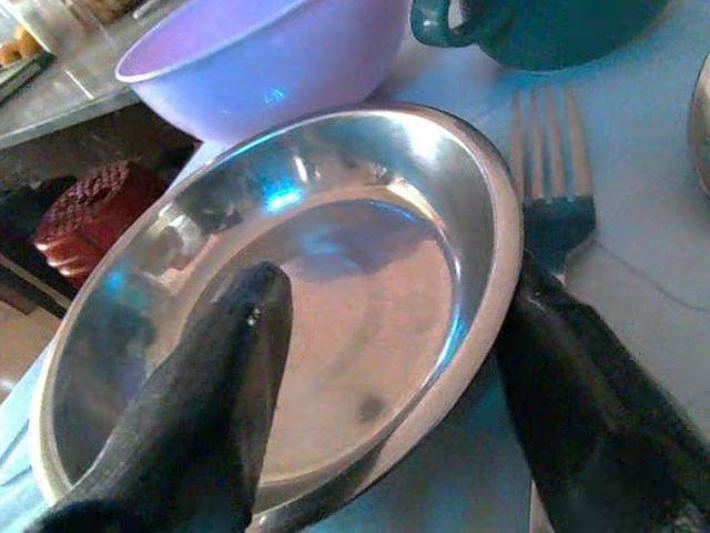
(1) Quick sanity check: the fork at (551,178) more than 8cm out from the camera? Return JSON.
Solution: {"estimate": true}
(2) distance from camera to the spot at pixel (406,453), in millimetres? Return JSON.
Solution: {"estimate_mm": 70}
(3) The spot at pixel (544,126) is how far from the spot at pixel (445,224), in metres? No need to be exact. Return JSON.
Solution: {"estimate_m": 0.05}
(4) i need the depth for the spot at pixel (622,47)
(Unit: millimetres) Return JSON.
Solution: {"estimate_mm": 161}
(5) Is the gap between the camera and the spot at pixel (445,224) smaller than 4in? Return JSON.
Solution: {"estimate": false}
